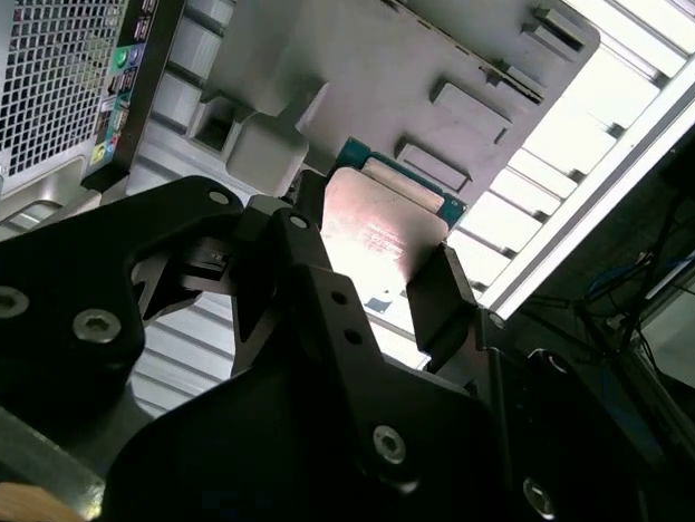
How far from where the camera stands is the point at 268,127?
18.7 centimetres

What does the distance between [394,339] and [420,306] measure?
28.7 cm

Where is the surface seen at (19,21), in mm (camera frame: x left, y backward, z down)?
(132, -173, -96)

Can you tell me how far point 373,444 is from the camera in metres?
0.06

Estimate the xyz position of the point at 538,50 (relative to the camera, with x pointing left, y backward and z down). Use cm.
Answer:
(-12.5, -28.7, -13.8)

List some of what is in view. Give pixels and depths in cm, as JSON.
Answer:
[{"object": "cpu", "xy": [372, 232], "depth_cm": 14.9}]

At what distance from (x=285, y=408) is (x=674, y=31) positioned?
0.35 metres

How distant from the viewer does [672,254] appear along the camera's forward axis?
1256 millimetres

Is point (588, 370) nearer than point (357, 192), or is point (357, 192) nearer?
point (357, 192)

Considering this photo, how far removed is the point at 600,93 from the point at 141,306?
0.33 meters

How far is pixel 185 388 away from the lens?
48.0cm

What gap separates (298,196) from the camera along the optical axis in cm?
13.4

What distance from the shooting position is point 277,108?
1.039 feet

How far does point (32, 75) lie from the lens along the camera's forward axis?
19.7 centimetres

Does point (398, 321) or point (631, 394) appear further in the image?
point (631, 394)

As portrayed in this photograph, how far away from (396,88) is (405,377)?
262mm

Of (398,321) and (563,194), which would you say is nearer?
(563,194)

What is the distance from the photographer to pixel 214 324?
43.2 cm
